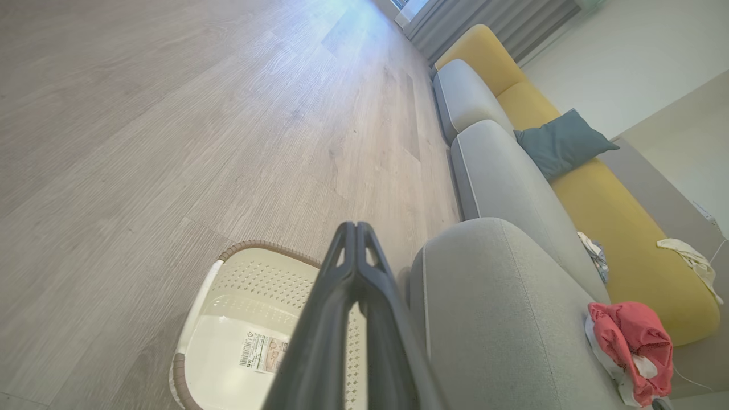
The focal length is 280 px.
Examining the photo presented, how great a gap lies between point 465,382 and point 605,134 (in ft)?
7.830

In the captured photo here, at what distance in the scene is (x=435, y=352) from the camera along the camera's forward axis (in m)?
0.565

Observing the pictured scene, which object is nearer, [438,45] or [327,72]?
[327,72]

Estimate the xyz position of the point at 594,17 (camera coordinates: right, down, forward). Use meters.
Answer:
(2.392, -1.843, 2.724)

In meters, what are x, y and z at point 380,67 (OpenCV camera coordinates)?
(0.124, -0.881, 1.888)

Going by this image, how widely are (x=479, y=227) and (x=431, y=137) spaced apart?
122.2 centimetres

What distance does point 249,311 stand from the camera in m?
0.496

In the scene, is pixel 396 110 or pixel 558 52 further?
pixel 558 52

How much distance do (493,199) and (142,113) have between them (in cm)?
129.2

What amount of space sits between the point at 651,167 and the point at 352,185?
1.878 m

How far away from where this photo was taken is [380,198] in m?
1.008

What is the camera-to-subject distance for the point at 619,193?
146.4 cm

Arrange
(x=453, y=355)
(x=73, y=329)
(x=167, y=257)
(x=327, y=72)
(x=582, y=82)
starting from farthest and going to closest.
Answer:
(x=582, y=82), (x=327, y=72), (x=453, y=355), (x=167, y=257), (x=73, y=329)

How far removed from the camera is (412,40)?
11.211 feet

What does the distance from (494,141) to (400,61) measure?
126.9 cm

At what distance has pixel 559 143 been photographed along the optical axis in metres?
1.747

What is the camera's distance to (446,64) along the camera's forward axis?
8.787 feet

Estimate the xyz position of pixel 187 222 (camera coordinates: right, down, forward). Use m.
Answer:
(-0.330, 0.050, 0.521)

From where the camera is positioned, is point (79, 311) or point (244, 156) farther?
point (244, 156)

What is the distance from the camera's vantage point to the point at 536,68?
308.5 cm

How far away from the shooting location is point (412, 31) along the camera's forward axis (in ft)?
11.018

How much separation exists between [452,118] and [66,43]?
1898mm

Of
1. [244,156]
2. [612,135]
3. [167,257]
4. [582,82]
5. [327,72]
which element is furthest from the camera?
[582,82]
